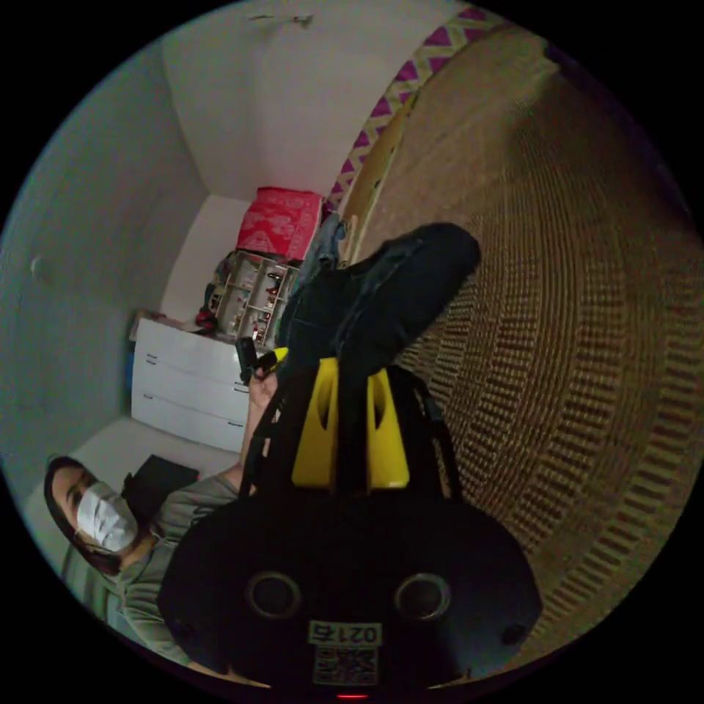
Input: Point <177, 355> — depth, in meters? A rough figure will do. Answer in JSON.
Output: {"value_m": 2.15}
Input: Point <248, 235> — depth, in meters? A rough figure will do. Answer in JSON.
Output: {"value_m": 2.44}
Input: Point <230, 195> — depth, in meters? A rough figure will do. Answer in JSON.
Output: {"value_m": 2.49}
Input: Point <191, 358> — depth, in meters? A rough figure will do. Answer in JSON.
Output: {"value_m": 2.22}
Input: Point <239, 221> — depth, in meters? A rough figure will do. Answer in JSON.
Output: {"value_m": 2.65}
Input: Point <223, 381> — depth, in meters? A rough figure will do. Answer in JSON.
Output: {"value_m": 2.41}
